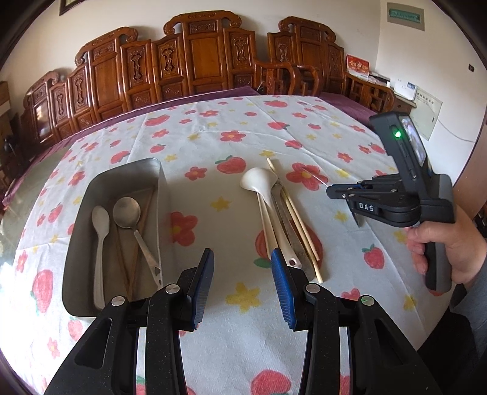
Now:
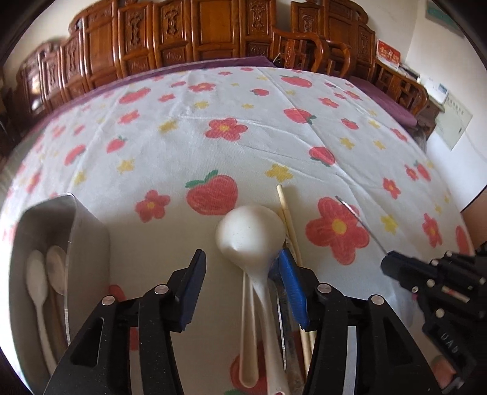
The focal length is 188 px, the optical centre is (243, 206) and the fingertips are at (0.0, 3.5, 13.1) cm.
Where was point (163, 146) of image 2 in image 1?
[194, 146]
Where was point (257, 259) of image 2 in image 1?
[264, 187]
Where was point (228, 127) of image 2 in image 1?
[233, 135]
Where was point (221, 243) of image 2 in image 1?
[242, 184]
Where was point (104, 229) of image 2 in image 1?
[167, 186]
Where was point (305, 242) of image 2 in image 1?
[286, 181]
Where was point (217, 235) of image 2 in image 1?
[240, 181]
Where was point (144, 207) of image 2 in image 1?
[190, 174]
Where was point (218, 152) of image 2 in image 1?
[231, 147]
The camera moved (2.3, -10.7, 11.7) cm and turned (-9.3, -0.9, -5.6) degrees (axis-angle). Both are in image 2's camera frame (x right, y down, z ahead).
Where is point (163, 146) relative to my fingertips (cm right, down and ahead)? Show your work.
In image 1: (194, 146)
Lens distortion: too large to triangulate
Depth by eye ≈ 21.0 cm
Right of the camera ≈ -9.9 cm
Down from the camera ≈ -7.5 cm
Offset = (right, down, depth) - fingertips = (-9.9, -7.5, 21.0) - (0.0, 3.5, 13.1) = (-9.9, -11.0, 7.9) cm
Between the fingers? no
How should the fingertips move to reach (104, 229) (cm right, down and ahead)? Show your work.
In image 1: (167, 186)
Lens distortion: too large to triangulate
Depth by eye ≈ 13.7 cm
Right of the camera ≈ -12.7 cm
Down from the camera ≈ 2.1 cm
Offset = (right, down, depth) - fingertips = (-12.7, 2.1, 13.7) - (0.0, 3.5, 13.1) = (-12.7, -1.4, 0.6) cm
Between the fingers? no
